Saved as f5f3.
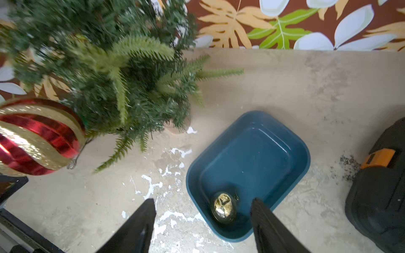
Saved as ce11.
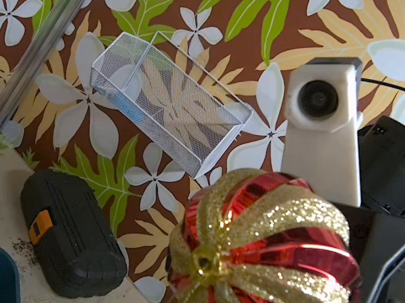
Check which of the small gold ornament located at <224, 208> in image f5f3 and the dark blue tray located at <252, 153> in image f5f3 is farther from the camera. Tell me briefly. I'd go with the dark blue tray.
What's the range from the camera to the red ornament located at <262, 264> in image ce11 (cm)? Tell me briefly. 10.6 centimetres.
